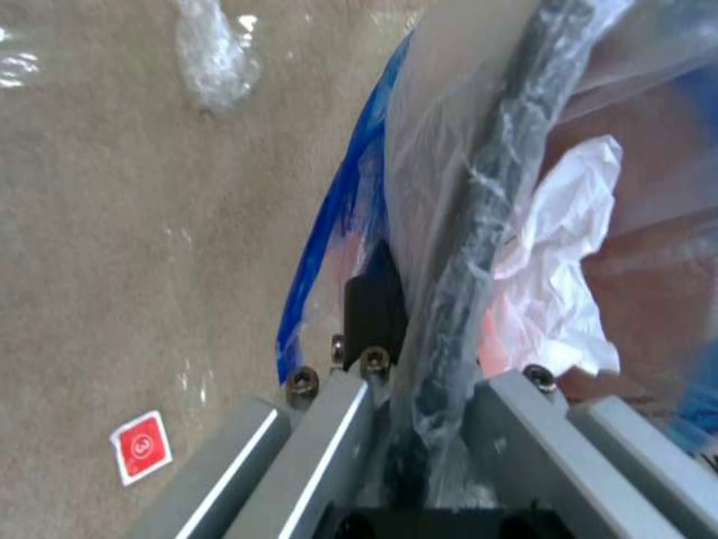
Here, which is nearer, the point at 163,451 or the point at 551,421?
the point at 551,421

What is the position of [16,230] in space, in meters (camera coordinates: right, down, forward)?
(-0.360, -0.030, 0.381)

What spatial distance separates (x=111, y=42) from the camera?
1.351 ft

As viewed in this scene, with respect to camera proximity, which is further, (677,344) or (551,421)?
(677,344)

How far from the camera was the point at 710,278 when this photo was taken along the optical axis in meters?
0.166

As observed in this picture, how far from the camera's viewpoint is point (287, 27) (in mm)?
483

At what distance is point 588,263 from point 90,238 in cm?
47.2

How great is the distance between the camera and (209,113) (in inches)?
17.65

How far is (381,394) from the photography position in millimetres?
97

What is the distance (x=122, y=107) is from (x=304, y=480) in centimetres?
46.5

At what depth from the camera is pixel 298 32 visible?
489 millimetres

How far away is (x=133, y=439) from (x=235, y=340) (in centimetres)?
13.7

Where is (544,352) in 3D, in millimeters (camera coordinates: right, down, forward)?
(90, 30, 175)

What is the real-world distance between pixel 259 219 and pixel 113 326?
188 millimetres

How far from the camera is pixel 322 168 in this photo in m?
0.499

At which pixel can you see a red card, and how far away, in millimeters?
(140, 446), 417 millimeters

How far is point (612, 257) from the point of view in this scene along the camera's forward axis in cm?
18.6

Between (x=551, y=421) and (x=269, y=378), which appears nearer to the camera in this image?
(x=551, y=421)
